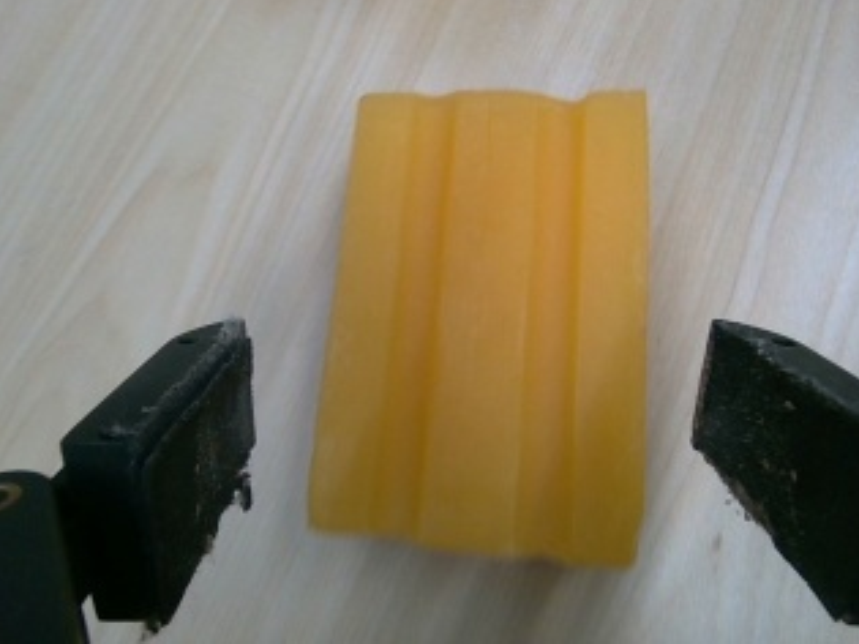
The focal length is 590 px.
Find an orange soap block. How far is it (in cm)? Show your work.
Position in the image: (481, 435)
Edges: (475, 549), (488, 94)
Size in pixels = sqrt((488 - 475)^2 + (549 - 94)^2) = 455 px
Physical size: about 10.4 cm
Depth = focal length * physical size / size in pixels = 590 * 10.4 / 455 = 13.5 cm
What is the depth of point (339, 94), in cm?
18.7
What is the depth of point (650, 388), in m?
0.153
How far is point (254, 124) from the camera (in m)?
0.190
